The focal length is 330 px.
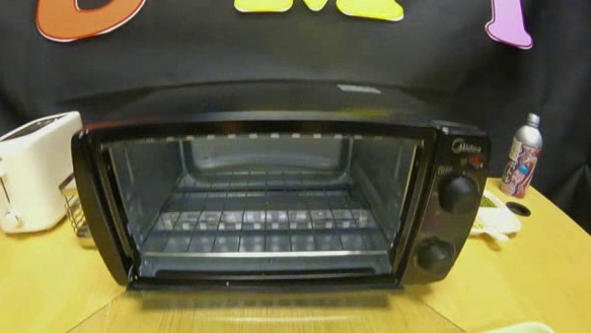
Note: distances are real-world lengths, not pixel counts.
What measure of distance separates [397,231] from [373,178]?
85 millimetres

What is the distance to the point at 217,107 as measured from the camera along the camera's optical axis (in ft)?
0.772

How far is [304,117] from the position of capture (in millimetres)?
212

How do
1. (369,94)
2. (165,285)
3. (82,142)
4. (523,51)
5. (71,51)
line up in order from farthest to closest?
(523,51) → (71,51) → (369,94) → (165,285) → (82,142)

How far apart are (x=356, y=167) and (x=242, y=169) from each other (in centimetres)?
15.2

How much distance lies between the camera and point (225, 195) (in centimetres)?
37.6

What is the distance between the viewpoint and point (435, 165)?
0.218 meters

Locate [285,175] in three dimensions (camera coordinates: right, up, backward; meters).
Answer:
(-0.013, -0.013, -0.434)

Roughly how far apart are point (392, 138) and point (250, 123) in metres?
0.096

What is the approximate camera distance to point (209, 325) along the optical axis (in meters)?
0.237

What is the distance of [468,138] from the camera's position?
0.212m

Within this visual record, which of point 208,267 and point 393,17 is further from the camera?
point 393,17

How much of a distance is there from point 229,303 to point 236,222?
0.095 meters

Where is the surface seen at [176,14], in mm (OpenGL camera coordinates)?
(-211, 335, -519)

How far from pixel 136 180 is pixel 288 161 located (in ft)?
0.733

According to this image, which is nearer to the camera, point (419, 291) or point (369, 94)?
point (419, 291)

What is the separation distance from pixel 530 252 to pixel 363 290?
27.1 centimetres

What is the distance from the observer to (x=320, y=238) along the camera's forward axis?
0.982 feet

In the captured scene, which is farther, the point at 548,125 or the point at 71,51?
the point at 548,125

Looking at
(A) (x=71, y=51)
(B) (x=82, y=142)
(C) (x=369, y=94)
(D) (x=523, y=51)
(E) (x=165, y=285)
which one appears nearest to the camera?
(B) (x=82, y=142)

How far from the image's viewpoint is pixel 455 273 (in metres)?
0.308

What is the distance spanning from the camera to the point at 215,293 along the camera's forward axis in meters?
0.273

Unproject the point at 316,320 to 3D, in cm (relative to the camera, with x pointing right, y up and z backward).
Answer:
(1.9, -14.8, -24.8)
